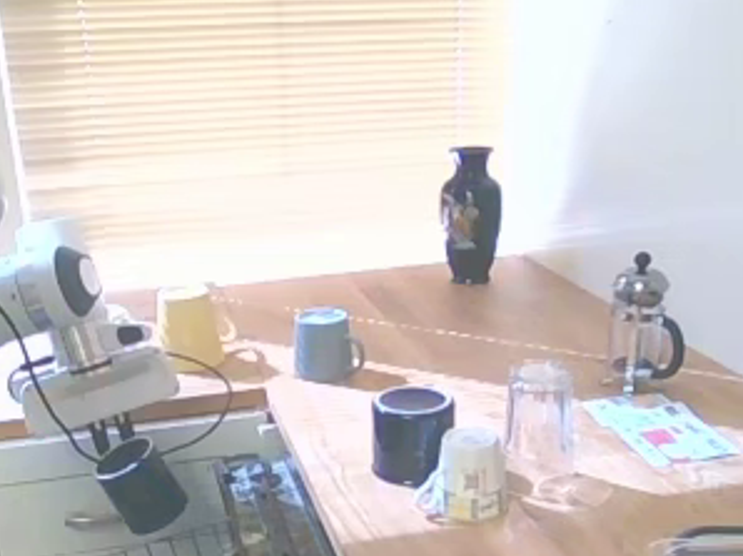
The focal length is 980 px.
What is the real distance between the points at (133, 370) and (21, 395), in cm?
14.2
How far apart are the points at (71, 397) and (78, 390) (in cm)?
1.3
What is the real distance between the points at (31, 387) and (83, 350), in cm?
8.5
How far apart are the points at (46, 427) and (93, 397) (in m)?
0.07
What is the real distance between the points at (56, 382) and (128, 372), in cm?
9.0
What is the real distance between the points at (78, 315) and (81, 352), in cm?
8.7
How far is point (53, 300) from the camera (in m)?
1.10
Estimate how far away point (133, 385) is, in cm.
124.9
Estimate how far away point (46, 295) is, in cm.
110.0
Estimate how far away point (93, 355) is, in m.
1.21
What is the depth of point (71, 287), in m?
1.10
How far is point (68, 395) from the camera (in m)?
1.24
